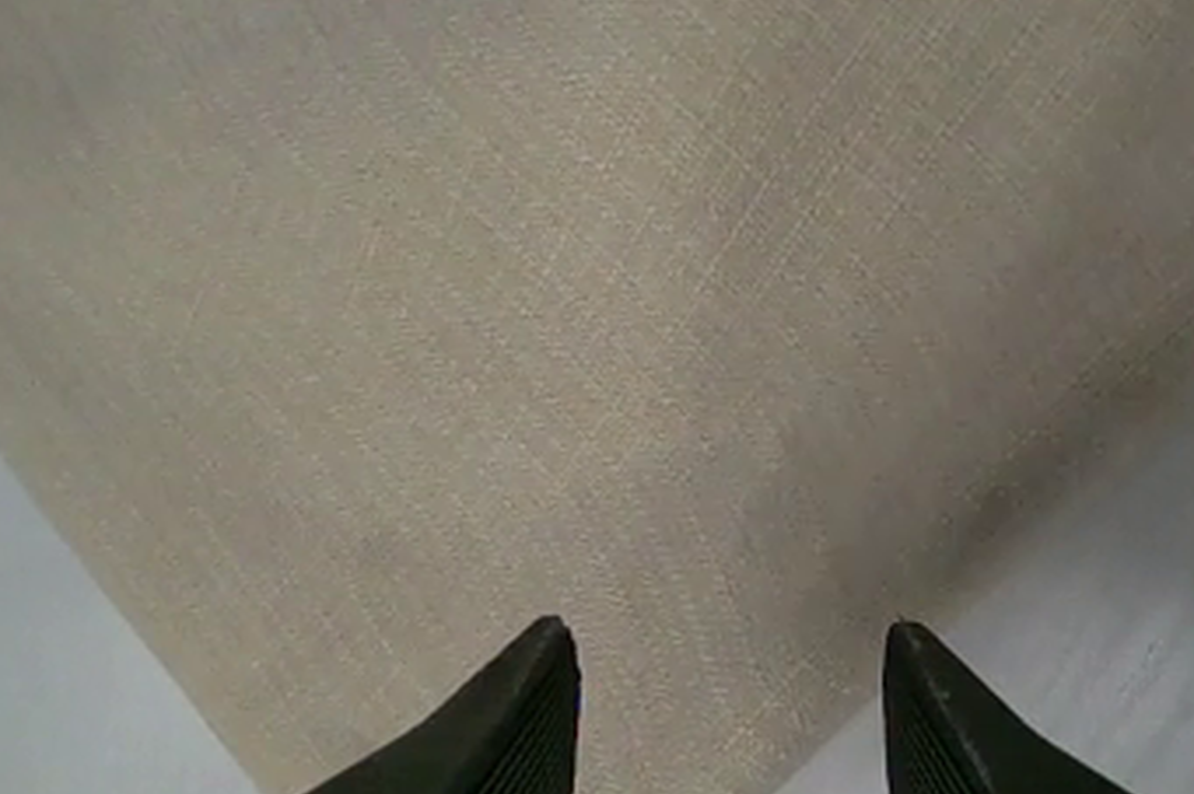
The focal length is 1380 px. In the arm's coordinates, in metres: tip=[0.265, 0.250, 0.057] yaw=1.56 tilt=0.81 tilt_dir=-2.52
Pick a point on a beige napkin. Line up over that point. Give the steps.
Beige napkin: pixel (481, 138)
Where the gripper would land: (881, 559)
Error right in the image ≈ -0.065 m
Error up in the image ≈ 0.054 m
Image right, in the arm's axes = (cos(yaw), sin(yaw)) = (cos(1.56), sin(1.56)) = (0.011, 1.000)
Image up, in the arm's axes = (-sin(yaw), cos(yaw)) = (-1.000, 0.011)
Move = error right * image right + error up * image up = -0.065 * (0.011, 1.000) + 0.054 * (-1.000, 0.011) = (-0.055, -0.064) m
New position = tip + move = (0.265, 0.250) + (-0.055, -0.064) = (0.210, 0.186) m
Distance to move = sqrt((-0.055)^2 + (-0.064)^2) = 0.084 m
Lined up before moving (within 0.02 m)? 0.084 >= 0.02, so no
